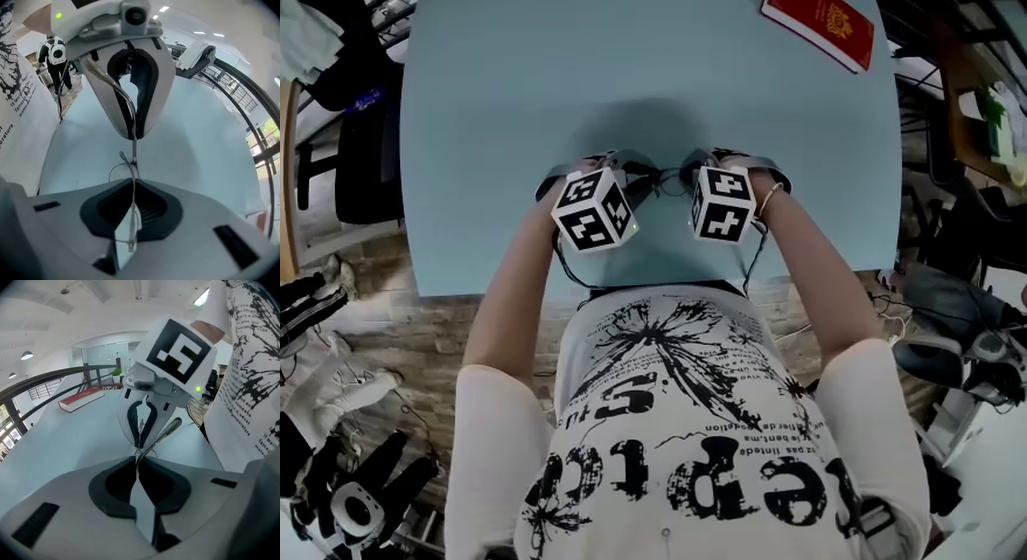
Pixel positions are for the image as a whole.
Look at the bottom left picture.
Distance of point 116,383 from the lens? Somewhere near 1012 millimetres.
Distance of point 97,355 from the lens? Somewhere near 3704 millimetres.
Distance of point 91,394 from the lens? Somewhere near 463 millimetres.
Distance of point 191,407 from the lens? Somewhere near 2224 millimetres.
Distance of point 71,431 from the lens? Somewhere near 253 millimetres.
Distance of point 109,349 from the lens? Somewhere near 3688 millimetres.
